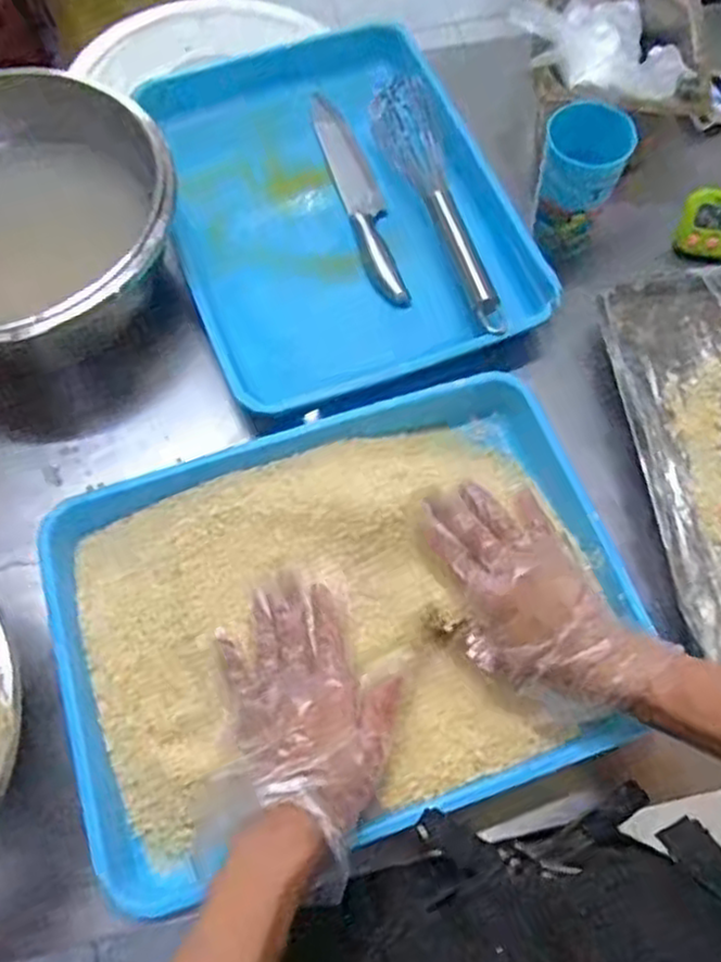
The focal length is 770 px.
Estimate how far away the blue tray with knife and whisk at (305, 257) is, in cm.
72.7
